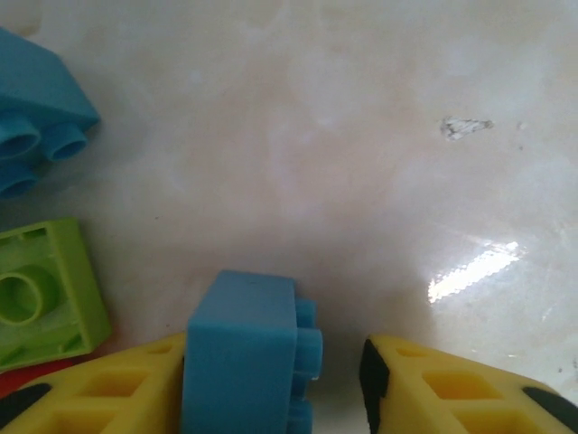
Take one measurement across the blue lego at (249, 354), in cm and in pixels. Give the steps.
Actual size: about 2.4 cm
Edges: (186, 351), (321, 358)
Apparent size = sqrt((321 - 186)^2 + (358 - 351)^2) = 135 px
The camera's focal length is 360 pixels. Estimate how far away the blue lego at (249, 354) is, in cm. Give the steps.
Distance = focal length * actual size / apparent size = 360 * 2.4 / 135 = 6.4 cm
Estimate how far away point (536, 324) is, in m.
0.090
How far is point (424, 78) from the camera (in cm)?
8.3
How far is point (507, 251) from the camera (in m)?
0.088
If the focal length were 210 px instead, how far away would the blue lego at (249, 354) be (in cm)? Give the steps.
Distance = focal length * actual size / apparent size = 210 * 2.4 / 135 = 3.7 cm
